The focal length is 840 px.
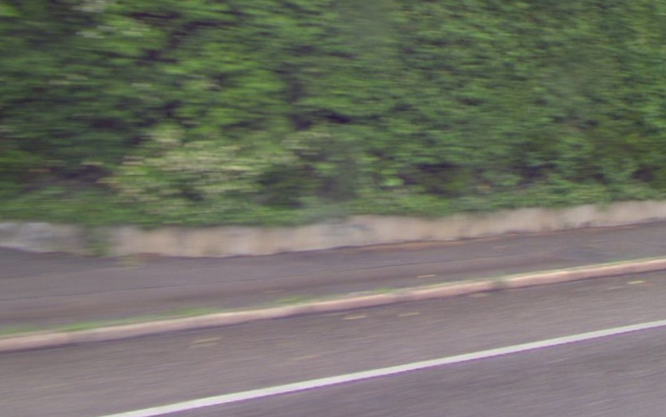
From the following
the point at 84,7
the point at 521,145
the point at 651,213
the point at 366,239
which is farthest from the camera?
the point at 651,213

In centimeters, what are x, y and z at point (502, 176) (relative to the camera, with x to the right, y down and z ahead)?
(211, -40, 1052)

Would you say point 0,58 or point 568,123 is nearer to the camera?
point 0,58

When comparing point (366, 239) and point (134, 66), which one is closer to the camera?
point (134, 66)

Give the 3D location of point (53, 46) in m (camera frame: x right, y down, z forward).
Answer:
(-2.85, -1.58, 8.33)

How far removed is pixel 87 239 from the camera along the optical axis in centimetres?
844

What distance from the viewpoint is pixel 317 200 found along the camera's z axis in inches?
360

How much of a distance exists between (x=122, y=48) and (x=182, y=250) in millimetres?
2052

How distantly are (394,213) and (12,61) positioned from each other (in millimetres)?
4460

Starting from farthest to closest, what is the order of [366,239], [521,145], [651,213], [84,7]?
[651,213], [521,145], [366,239], [84,7]

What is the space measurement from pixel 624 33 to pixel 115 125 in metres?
7.10

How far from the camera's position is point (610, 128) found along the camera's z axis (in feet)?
37.6

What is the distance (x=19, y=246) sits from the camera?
28.1 ft

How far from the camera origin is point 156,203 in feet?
27.5

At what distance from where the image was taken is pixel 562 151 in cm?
1097

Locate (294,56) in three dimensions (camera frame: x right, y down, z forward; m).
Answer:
(-0.42, -1.59, 9.02)

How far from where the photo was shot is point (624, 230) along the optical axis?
1092 cm

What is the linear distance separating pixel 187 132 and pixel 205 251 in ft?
3.90

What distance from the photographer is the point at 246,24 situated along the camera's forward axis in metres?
8.65

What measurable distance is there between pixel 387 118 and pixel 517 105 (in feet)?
6.52

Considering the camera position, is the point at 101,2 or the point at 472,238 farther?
the point at 472,238

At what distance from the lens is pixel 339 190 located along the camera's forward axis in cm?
928

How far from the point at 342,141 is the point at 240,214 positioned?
1.44 m
